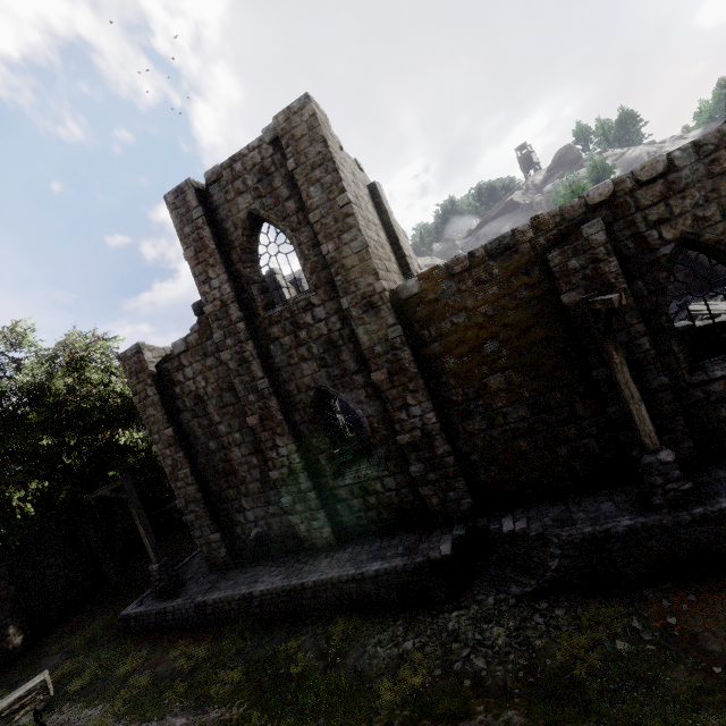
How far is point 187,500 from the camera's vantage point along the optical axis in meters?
13.9

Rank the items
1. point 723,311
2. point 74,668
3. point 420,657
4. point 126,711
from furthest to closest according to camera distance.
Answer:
point 723,311 > point 74,668 > point 126,711 > point 420,657

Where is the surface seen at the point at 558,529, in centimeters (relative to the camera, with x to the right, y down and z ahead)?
(447, 379, 829)

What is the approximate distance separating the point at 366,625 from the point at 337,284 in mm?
9207

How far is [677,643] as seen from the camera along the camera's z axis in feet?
20.6

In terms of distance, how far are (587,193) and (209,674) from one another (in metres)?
15.6

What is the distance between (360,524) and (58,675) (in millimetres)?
11704

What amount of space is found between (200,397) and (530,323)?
11195 millimetres

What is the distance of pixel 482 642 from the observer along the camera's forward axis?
7699 millimetres

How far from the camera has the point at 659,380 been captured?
840 centimetres

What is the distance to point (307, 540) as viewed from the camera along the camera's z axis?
12.2 meters

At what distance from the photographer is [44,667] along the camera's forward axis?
532 inches

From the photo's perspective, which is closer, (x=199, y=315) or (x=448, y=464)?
(x=448, y=464)

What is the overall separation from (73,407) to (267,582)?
11048 mm

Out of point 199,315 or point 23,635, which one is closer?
point 199,315

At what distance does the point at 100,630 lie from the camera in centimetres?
1411

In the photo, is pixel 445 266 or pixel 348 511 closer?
pixel 445 266

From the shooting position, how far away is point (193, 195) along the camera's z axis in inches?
467

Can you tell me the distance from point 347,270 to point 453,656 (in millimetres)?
9572

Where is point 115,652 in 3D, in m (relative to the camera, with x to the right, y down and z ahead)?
(-8.33, 9.74, 12.20)

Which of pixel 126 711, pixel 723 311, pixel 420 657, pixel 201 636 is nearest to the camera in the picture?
pixel 420 657

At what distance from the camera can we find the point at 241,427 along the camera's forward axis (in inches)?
505

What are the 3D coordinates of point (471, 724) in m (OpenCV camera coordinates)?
(1.85, 6.17, 6.20)
